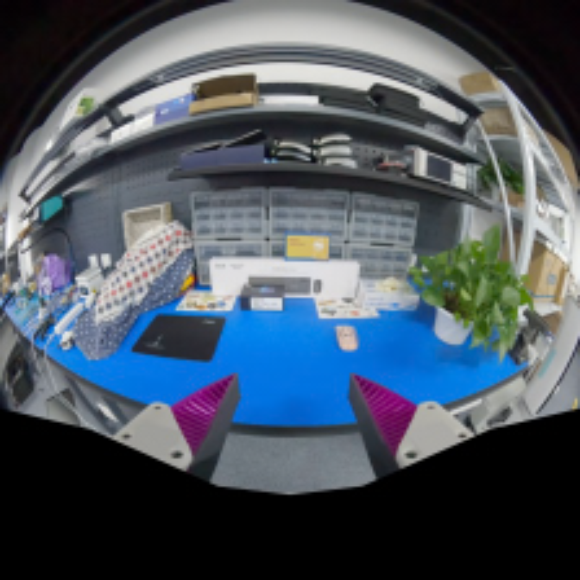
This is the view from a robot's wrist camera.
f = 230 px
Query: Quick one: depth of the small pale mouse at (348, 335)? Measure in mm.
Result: It's about 598 millimeters away.
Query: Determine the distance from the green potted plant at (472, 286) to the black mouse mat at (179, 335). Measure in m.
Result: Straight line: 0.846 meters.
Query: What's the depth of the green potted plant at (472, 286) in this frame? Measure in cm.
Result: Its depth is about 46.6 centimeters.
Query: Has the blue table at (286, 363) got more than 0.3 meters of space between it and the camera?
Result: yes
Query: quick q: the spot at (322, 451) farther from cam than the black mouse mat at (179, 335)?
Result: yes
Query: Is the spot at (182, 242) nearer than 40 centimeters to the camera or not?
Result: no
